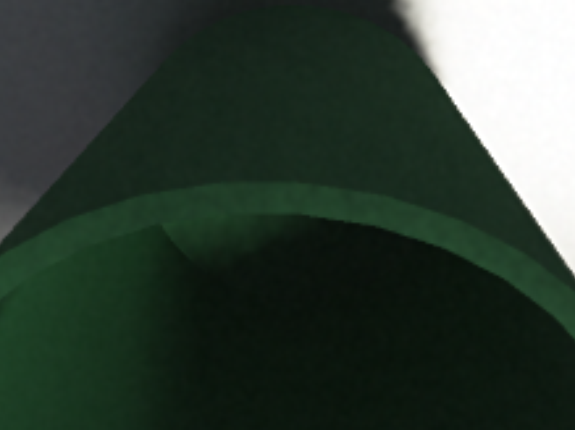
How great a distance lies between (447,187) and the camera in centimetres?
9.7

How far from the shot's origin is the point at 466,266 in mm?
160

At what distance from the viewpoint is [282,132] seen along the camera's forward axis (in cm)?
10.1

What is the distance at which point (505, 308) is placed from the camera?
0.14 meters

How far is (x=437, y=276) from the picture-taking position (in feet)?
0.56

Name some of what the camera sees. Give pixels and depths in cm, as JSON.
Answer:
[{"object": "cup", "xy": [284, 402], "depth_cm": 16.7}]

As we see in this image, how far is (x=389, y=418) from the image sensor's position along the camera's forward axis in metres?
0.16

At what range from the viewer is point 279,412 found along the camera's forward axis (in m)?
0.17
